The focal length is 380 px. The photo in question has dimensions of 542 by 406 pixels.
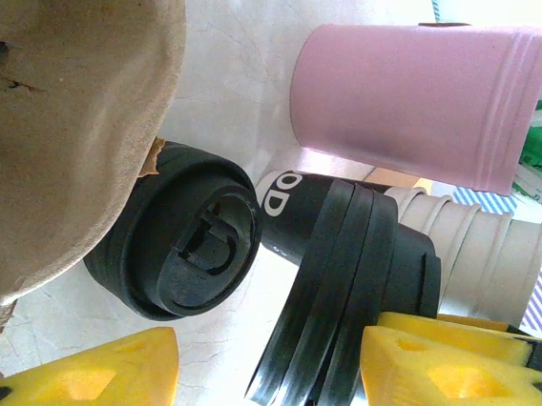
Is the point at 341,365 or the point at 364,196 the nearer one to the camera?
the point at 341,365

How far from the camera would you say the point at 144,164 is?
0.107m

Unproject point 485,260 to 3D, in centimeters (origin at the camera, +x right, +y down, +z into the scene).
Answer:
(11.2, 3.0, 19.7)

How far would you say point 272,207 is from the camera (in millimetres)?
277

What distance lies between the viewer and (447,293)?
20.2 centimetres

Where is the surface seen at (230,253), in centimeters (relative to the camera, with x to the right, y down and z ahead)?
(-2.1, 2.6, 19.6)

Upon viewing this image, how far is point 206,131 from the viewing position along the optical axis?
0.740 feet

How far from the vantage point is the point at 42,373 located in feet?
0.221

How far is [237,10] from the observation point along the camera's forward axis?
21.9 centimetres

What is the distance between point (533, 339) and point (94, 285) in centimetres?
18.4

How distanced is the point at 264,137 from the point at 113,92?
18.6 centimetres

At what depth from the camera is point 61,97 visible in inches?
3.70

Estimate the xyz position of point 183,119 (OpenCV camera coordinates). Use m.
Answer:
(-0.049, -0.047, 0.209)

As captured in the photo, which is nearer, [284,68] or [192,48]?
[192,48]

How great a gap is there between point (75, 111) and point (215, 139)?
0.143 meters

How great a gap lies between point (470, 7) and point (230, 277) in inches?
21.64

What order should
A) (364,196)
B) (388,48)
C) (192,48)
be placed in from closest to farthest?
1. (364,196)
2. (192,48)
3. (388,48)

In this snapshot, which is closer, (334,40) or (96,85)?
(96,85)

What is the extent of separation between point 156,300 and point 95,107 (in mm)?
105

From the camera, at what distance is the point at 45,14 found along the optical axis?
0.336 feet

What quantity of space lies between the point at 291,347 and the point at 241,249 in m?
0.102

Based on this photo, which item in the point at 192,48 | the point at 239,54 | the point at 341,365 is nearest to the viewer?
the point at 341,365

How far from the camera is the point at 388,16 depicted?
15.52 inches
